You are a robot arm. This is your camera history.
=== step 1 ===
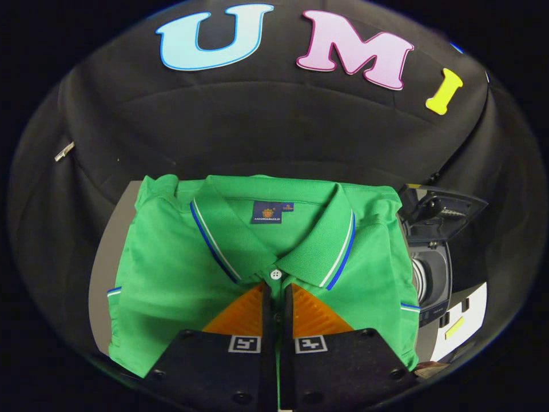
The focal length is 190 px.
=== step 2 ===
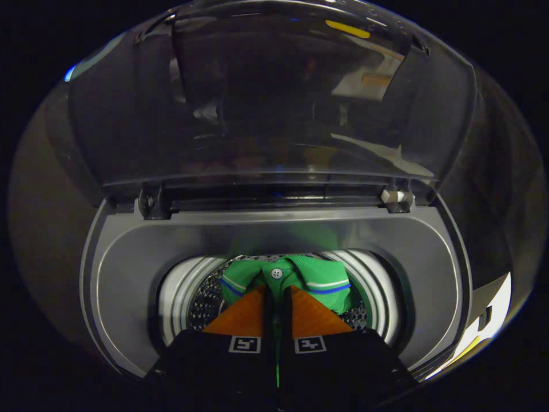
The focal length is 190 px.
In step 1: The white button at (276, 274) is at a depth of 138 millimetres.
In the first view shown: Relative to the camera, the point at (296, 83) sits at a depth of 447 millimetres.
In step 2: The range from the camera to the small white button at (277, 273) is 144 millimetres.
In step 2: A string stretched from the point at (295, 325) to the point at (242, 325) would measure 30 millimetres.
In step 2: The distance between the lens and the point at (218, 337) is 63 millimetres.
